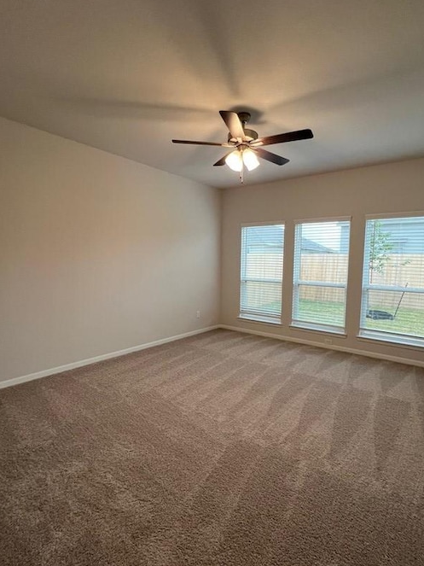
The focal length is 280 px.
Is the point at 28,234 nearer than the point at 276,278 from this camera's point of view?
Yes

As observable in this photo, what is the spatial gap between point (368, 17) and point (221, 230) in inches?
166

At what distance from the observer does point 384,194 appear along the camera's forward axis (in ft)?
12.7

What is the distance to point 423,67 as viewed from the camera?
1956mm

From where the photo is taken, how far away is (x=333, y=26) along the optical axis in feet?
5.46

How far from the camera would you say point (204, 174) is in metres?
4.66

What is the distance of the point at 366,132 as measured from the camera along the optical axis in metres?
2.99

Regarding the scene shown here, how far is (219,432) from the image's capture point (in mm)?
2292

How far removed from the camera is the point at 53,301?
11.6 feet

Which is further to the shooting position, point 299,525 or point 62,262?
point 62,262

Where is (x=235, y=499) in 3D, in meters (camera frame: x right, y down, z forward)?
(0.14, 1.29, 1.64)

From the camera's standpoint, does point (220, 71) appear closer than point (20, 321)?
Yes

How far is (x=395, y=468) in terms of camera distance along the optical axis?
1.85 m

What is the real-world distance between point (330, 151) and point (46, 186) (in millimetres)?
3439

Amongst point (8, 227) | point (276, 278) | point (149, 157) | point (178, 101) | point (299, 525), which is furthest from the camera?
point (276, 278)

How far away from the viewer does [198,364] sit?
12.4ft

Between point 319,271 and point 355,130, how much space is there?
86.6 inches

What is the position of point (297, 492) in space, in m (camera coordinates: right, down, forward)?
(0.53, 1.29, 1.68)

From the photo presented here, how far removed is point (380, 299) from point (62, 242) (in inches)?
172

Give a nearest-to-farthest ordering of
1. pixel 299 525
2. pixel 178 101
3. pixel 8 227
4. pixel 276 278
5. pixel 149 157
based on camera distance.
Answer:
pixel 299 525, pixel 178 101, pixel 8 227, pixel 149 157, pixel 276 278

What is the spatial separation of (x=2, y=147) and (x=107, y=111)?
47.4 inches

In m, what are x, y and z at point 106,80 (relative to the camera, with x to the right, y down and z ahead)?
(-0.82, -1.60, 2.34)

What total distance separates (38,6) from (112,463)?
283 centimetres
